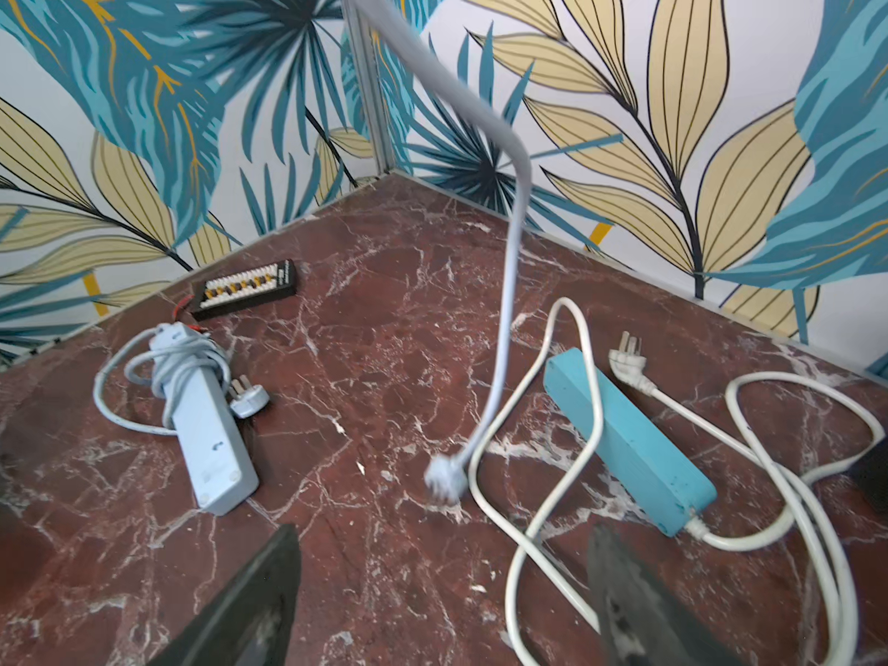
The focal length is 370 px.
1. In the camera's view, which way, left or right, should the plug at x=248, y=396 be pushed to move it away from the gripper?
left
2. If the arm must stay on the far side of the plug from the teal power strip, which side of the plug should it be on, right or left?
left
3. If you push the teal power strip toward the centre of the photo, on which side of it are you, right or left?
right
